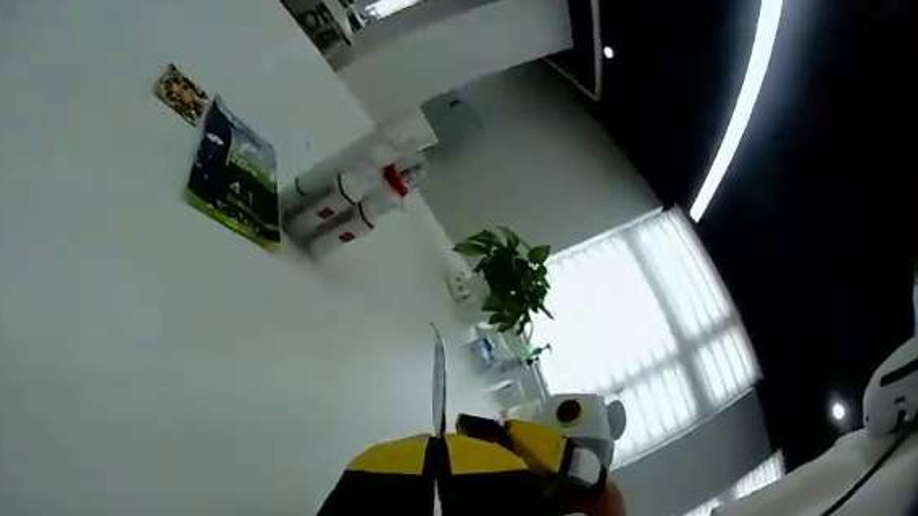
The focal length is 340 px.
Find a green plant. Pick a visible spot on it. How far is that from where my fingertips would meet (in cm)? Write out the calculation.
Where the fingertips would meet: pixel (425, 411), depth ≈ 12.4 cm
Green plant: pixel (510, 265), depth ≈ 109.9 cm
Forward = object depth − fingertip depth = 109.9 − 12.4 = 97.5 cm
Right of the fingertips ≈ 26.1 cm
Down from the fingertips ≈ -9.9 cm
Total distance = √(forward² + right² + down²) = √(97.5² + 26.1² + (-9.9)²) = 101.4 cm
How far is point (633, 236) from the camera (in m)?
2.455
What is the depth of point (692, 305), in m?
2.119
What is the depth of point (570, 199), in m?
2.680
